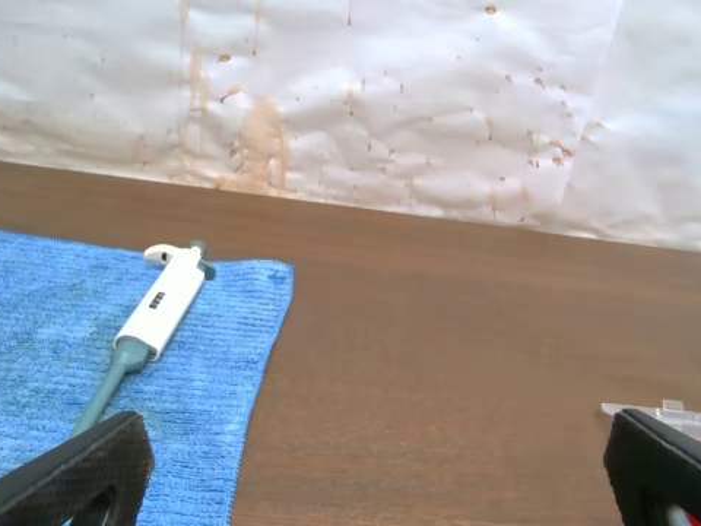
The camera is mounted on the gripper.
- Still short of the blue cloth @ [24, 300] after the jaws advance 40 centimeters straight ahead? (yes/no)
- No.
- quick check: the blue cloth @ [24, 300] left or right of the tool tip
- From what I can see, left.
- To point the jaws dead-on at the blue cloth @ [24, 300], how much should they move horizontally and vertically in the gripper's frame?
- Shift 28.1 centimeters to the left and 11.3 centimeters down.
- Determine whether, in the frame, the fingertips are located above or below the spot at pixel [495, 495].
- The fingertips appear above the spot at pixel [495, 495] in the frame.
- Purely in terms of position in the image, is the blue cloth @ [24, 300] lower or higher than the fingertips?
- In the image, the blue cloth @ [24, 300] appears higher than the fingertips.
